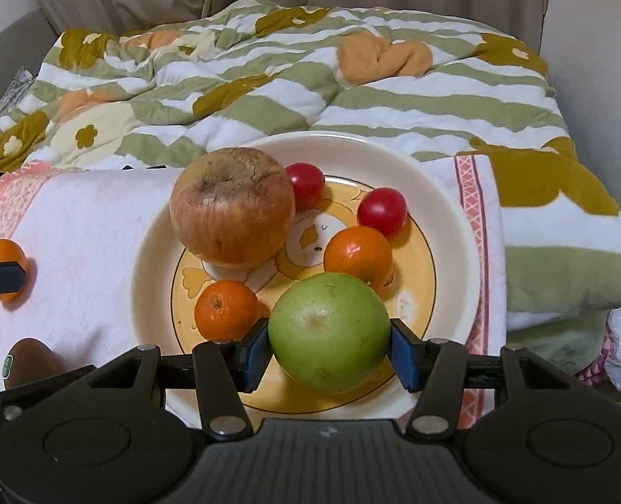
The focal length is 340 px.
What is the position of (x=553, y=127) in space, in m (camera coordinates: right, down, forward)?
(0.434, -0.224, 0.478)

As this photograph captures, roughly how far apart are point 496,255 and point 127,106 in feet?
2.651

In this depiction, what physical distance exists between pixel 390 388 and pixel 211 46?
102.4 centimetres

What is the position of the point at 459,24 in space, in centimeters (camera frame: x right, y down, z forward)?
(42.9, -66.9, 78.4)

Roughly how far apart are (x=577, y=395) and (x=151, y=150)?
2.325 feet

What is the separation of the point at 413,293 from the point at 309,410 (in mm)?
86

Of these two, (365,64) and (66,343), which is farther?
(365,64)

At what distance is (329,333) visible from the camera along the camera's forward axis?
0.115 metres

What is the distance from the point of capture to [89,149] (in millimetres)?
670

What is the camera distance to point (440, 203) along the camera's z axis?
0.191 metres

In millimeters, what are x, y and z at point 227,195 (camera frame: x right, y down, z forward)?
(-41, -28, 166)

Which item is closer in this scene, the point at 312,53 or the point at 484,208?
the point at 484,208

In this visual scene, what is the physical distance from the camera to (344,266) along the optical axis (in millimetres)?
175

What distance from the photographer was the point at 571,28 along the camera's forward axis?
57.6 centimetres

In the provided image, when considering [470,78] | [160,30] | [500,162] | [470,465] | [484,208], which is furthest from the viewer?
[160,30]

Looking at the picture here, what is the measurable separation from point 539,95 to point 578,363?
51.4cm

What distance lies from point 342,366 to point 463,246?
3.95 inches

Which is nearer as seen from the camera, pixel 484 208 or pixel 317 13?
pixel 484 208

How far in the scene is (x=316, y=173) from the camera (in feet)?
0.725

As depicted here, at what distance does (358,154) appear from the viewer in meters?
0.226

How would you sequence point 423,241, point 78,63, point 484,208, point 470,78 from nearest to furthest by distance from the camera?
point 423,241 → point 484,208 → point 470,78 → point 78,63

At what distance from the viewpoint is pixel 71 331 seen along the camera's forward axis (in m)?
0.211

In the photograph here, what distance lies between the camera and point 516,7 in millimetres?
811
